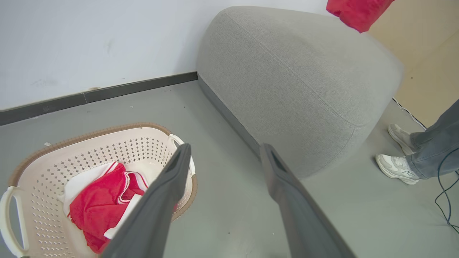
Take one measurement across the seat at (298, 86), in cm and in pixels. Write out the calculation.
Actual size: about 55.1 cm
Edge pixels: (204, 33), (373, 128)
Size in the image = sqrt((373 - 204)^2 + (128 - 33)^2) = 194 px
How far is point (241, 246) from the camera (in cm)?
45.7
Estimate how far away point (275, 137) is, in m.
0.48
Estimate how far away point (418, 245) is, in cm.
65.9
